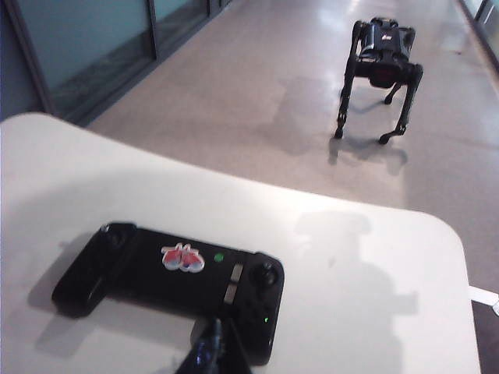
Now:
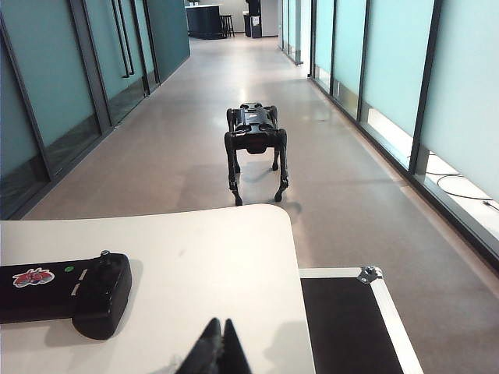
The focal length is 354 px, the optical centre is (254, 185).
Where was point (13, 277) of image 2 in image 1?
[162, 252]
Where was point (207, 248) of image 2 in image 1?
[362, 266]
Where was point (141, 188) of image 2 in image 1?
[240, 90]
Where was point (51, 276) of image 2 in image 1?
[201, 263]
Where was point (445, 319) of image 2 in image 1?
out of view
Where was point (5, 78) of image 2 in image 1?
out of view
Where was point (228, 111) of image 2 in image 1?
[357, 23]
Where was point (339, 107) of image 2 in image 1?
[482, 40]
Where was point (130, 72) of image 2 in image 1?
out of view
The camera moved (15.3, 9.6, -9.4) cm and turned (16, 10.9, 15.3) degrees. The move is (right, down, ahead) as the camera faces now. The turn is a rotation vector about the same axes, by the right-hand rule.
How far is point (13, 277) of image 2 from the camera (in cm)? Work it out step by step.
Match in image 1: (162, 252)
Lens distortion: small
Corrected for the turn = (162, 252) rotated by (-16, -10.9, -15.3) degrees = (111, 409)
Shift in y = 409 - 277 = 132 px
Pixels from centre = 409 - 185 = 224 px
Depth = (focal length * move down - pixels from centre * move ahead) / shift = (354 * 9.6 - 224 * (-9.4)) / 132 = (3398.4 - (-2105.6)) / 132 = 5504 / 132 = 41.7 cm
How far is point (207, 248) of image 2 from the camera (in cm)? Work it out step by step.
Match in image 1: (362, 266)
Lens distortion: small
Corrected for the turn = (362, 266) rotated by (-16, -10.9, -15.3) degrees = (331, 347)
Shift in x = 331 - 207 = 124 px
Pixels from centre = 331 - 254 = 77 px
Depth = (focal length * move right - pixels from centre * move ahead) / shift = (354 * 15.3 - 77 * (-9.4)) / 124 = (5416.2 - (-723.8)) / 124 = 6140 / 124 = 49.5 cm
